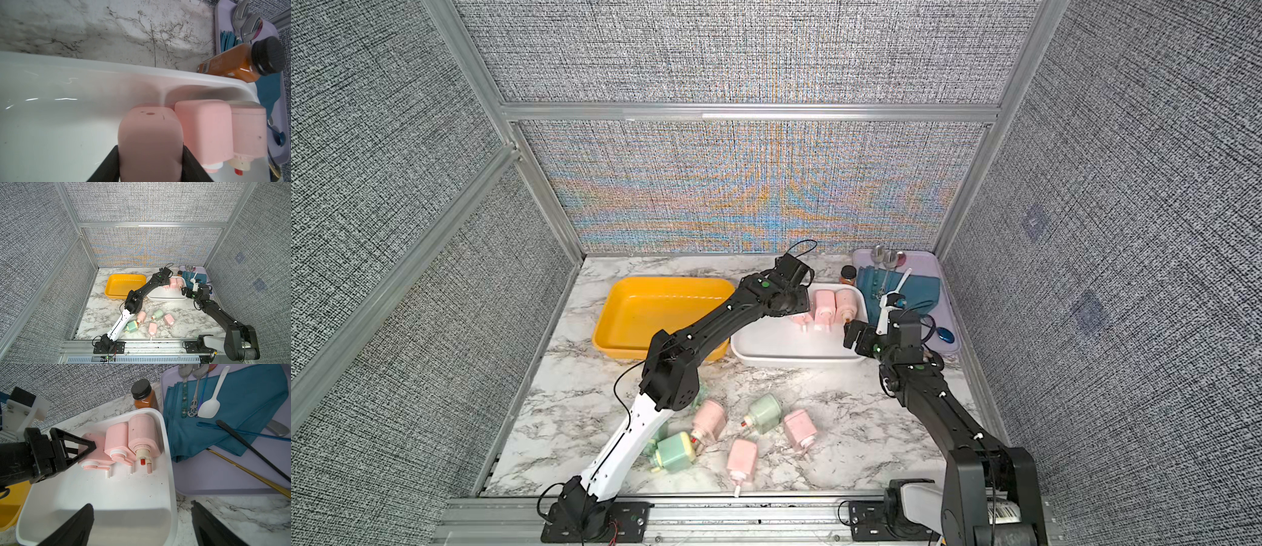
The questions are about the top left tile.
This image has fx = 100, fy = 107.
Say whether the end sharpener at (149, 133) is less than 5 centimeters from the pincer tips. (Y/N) Y
